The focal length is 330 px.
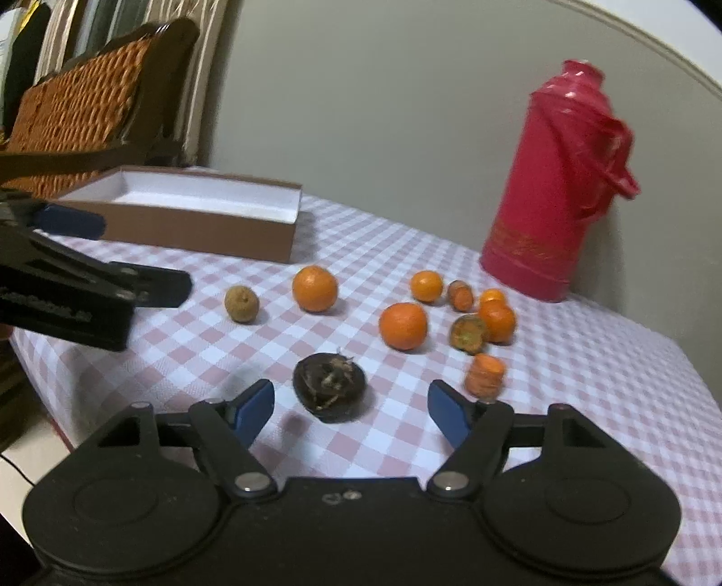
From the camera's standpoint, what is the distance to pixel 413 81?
20.25 inches

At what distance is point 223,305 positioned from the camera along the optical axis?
25.8 centimetres

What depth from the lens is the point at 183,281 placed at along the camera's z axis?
0.15m

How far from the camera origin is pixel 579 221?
1.219ft

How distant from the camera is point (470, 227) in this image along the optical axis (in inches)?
22.82

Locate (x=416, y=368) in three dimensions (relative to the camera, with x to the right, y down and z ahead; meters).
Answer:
(0.047, 0.047, 0.243)

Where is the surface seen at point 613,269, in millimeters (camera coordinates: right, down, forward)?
(484, -66, 483)

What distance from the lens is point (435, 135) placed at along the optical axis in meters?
0.54

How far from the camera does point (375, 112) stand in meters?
0.57

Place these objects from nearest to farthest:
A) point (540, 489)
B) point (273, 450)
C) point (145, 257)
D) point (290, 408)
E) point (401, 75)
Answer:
point (540, 489), point (273, 450), point (290, 408), point (145, 257), point (401, 75)

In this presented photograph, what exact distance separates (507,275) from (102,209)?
1.722 feet

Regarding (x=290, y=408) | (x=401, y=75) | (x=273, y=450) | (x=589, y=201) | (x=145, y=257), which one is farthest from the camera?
(x=401, y=75)

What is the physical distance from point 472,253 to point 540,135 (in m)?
0.24

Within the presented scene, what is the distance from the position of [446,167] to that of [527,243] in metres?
0.23

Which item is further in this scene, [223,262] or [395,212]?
[395,212]

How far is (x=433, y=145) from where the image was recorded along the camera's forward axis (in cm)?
55.1

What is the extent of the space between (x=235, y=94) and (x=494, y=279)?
2.318ft

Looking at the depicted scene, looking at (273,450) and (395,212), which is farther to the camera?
(395,212)

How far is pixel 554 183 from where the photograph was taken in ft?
1.20

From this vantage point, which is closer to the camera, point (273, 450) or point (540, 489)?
point (540, 489)

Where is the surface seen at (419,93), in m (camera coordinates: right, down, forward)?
(0.122, -0.388, 0.520)

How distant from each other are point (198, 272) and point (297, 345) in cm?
13.6

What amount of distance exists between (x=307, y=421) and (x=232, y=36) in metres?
0.89
